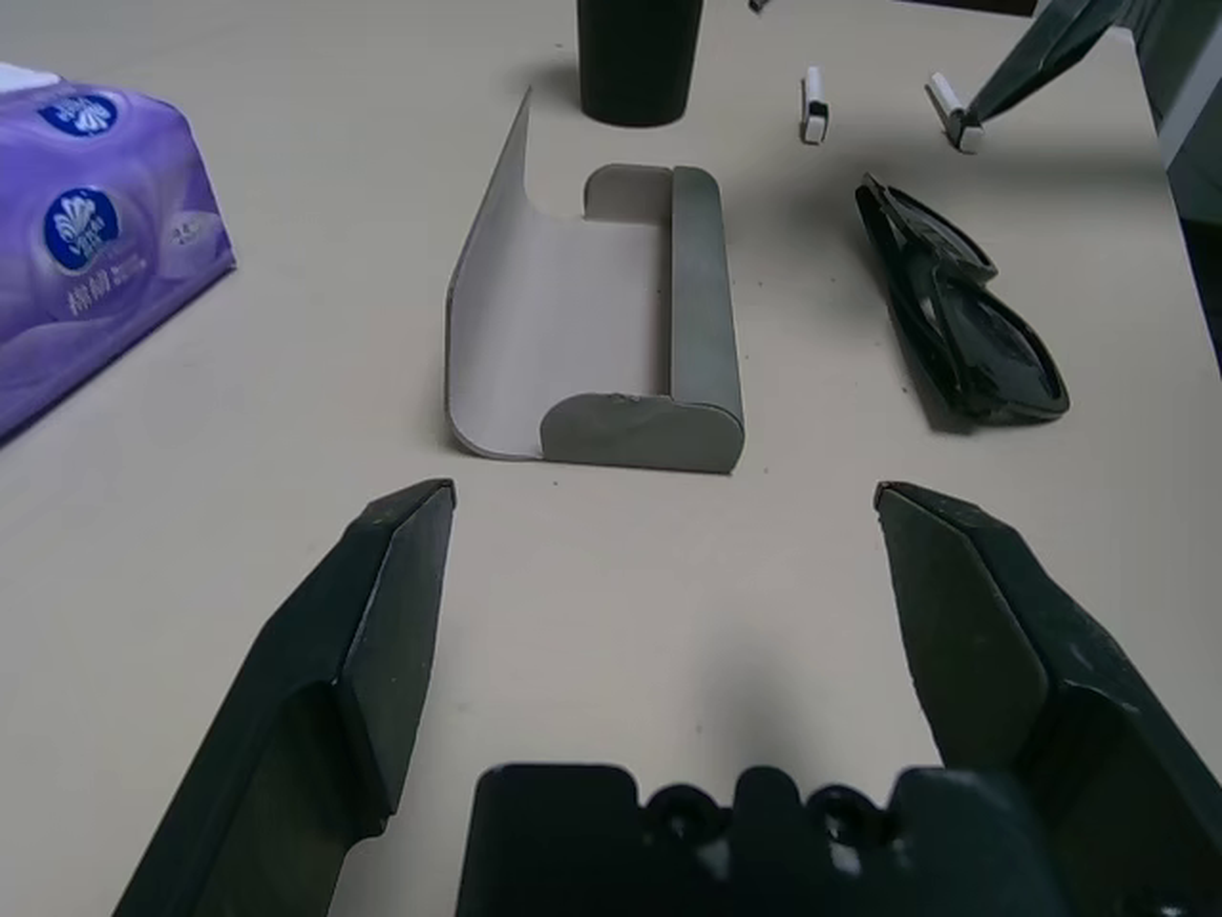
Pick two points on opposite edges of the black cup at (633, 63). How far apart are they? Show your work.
Physical span ≈ 5.9 cm
Edges: (581, 63), (694, 63)
Span in the image = 694 - 581 = 113 px
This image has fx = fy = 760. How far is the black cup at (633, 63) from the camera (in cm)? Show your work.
Depth = focal length · physical span / span in the image = 760 · 5.9 / 113 = 39.7 cm
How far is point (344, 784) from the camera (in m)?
0.08
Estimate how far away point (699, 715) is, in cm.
16.2
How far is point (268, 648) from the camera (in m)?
0.08
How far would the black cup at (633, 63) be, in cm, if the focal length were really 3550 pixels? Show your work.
Depth = focal length · physical span / span in the image = 3550 · 5.9 / 113 = 185.4 cm
